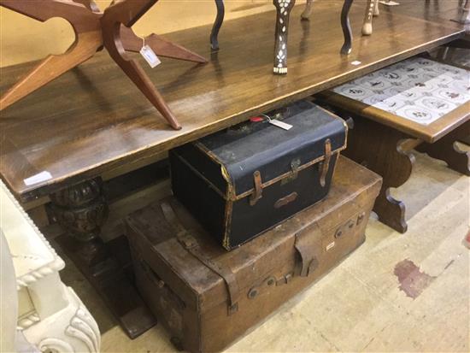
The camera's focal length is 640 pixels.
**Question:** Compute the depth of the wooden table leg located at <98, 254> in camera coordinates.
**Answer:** 2.66 meters

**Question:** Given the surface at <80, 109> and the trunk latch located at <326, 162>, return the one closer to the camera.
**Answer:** the surface at <80, 109>

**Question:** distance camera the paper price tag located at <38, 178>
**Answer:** 1.84 meters

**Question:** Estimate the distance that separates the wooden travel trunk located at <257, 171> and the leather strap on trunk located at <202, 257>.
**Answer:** 0.39 meters

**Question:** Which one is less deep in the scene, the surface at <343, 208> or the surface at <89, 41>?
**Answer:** the surface at <89, 41>

